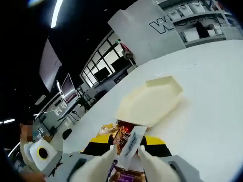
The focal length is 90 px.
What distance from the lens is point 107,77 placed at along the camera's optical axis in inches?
120.22

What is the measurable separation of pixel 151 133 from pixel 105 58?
4550 mm

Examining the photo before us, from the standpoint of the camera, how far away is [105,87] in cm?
261.1

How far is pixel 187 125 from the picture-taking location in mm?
113

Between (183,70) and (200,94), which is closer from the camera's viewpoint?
(200,94)

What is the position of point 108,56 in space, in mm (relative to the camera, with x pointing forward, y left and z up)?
(4032, 661, 1733)

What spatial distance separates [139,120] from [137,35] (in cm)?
269.9

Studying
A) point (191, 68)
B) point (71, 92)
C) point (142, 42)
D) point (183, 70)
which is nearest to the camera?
point (191, 68)

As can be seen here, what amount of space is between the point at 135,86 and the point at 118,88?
22.5 cm

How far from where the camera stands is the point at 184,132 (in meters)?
0.106

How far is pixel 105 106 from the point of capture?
0.497 meters

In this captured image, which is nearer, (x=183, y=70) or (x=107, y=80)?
(x=183, y=70)

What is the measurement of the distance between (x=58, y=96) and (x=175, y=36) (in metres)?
6.274

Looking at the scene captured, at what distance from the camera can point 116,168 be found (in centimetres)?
11.3

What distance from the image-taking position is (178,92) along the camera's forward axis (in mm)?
179

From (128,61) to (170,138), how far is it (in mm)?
3107

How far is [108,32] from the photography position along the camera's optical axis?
3.203 meters

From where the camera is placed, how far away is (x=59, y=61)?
0.512 m

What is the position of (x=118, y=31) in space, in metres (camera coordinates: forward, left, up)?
(2.362, 0.138, 1.999)

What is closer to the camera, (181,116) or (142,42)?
(181,116)

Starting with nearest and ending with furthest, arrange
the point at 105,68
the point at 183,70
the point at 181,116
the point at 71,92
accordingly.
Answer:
the point at 181,116 < the point at 183,70 < the point at 71,92 < the point at 105,68

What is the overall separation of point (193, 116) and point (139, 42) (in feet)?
8.793

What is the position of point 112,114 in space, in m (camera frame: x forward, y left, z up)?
(0.345, 0.036, -0.097)
